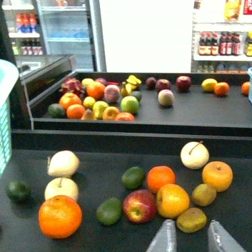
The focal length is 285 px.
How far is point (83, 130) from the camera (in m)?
1.080
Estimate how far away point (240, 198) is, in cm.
78.2
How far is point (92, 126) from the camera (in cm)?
106.4
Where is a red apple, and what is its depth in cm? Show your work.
Location: (138, 206)
Edge pixels: (122, 210), (155, 203)
Size in the image = √((155 − 122)² + (210 − 203)²) = 34 px
Actual size ≈ 7.9 cm
Distance from the camera = focal length × actual size ÷ size in the image = 285 × 7.9 ÷ 34 = 66.2 cm
